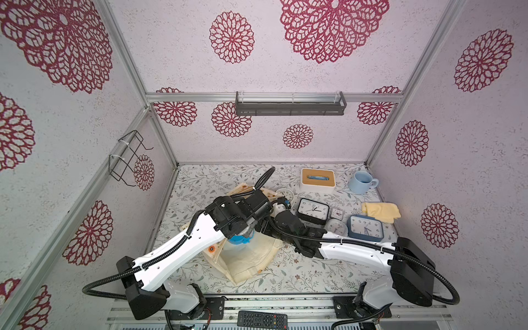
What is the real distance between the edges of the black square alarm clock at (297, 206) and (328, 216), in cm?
15.1
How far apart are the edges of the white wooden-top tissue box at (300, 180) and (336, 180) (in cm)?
19.0
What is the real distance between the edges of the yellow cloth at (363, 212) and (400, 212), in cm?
17.9
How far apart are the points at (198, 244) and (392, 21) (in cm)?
99.0
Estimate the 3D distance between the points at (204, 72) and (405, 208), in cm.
111.5
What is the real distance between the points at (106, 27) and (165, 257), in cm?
84.3
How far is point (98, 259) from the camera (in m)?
0.700
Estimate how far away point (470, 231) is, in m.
0.677
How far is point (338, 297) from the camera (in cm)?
77.1
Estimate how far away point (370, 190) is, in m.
1.106
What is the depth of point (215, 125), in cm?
107.9
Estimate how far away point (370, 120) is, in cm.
106.7
